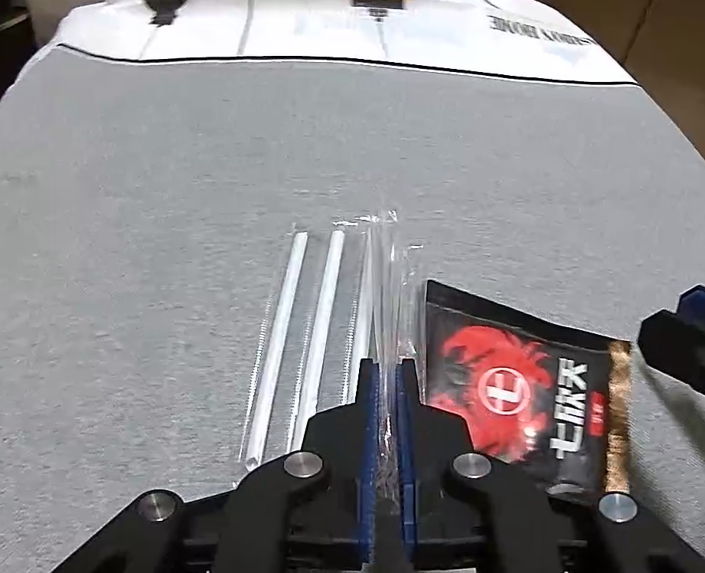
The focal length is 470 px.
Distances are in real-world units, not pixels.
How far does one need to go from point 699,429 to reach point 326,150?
209 mm

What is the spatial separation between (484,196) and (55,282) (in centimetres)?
18.8

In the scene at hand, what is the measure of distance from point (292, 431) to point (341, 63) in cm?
22.4

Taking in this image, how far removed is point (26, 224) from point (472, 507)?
0.630 ft

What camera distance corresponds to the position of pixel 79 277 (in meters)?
0.158

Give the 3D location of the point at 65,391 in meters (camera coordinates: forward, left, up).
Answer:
(0.133, 0.095, -0.036)

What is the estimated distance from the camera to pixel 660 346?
12.0cm

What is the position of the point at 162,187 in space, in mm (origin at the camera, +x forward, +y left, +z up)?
(192, 84, 42)

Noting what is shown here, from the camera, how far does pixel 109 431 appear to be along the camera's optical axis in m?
0.129

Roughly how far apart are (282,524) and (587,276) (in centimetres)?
17.0

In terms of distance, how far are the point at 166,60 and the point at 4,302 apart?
18.7 centimetres

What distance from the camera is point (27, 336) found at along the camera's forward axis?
139 millimetres

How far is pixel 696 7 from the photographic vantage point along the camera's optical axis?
1.682ft

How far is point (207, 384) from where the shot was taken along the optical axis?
144 mm

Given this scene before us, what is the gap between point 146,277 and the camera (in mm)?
164

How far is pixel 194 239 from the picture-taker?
178 mm

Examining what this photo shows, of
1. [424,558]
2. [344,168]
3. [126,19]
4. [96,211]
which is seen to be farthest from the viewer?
[126,19]

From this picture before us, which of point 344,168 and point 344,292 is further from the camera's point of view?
point 344,168

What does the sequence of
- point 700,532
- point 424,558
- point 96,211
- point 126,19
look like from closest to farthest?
point 424,558 → point 700,532 → point 96,211 → point 126,19

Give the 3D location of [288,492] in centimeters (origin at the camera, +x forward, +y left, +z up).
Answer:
(7.5, 1.1, -3.5)

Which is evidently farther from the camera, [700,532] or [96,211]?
[96,211]

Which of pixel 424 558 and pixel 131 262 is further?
pixel 131 262

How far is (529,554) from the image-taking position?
0.058m
